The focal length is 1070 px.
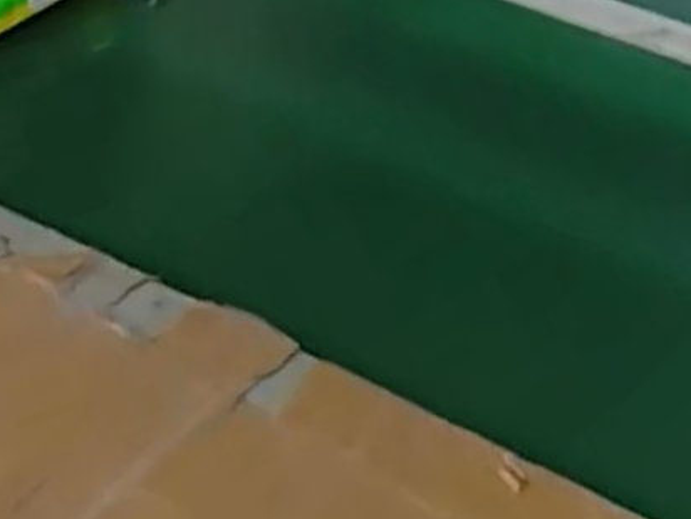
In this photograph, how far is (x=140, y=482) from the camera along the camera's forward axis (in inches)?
18.43

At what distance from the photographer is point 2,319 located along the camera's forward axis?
20.80 inches

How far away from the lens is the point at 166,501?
464mm

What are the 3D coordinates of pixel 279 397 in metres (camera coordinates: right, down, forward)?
(-0.030, 0.062, 0.502)

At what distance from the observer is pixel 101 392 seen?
0.500 m

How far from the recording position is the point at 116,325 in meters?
0.528

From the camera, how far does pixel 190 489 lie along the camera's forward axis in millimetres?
468

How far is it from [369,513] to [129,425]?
11.3cm

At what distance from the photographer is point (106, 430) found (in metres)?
0.488

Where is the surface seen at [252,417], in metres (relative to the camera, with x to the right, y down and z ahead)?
(-0.041, 0.070, 0.494)

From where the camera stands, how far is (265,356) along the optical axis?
1.684 ft

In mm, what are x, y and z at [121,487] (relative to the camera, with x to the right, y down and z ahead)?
(-93, 94, 466)

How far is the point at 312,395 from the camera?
504 mm

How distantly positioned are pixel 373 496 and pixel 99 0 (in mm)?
460

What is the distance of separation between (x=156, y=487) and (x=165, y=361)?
67 mm
